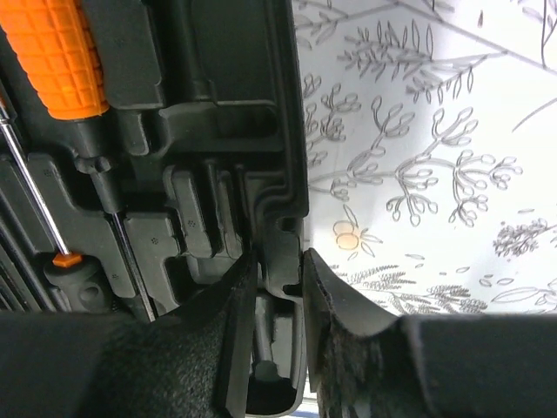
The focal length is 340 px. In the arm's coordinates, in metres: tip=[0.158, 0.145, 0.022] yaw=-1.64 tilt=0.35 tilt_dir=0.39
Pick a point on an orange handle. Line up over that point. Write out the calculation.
Orange handle: pixel (47, 30)
Spot straight below the gripper: (280, 255)
Offset right in the picture ≈ -0.068 m
Offset up in the picture ≈ 0.088 m
Picture right, in the arm's axes = (cos(yaw), sin(yaw)) = (cos(-1.64), sin(-1.64)) = (-0.069, -0.998)
Picture up, in the arm's axes = (-sin(yaw), cos(yaw)) = (0.998, -0.069)
Move = offset right × picture right + offset up × picture up = -0.068 × (-0.069, -0.998) + 0.088 × (0.998, -0.069) = (0.093, 0.062) m
Goal = tip + move = (0.158, 0.145) + (0.093, 0.062) = (0.251, 0.207) m
Distance to move = √(0.093² + 0.062²) = 0.112 m
Lined up before the move (within 0.02 m)? 0.112 ≥ 0.02, so no
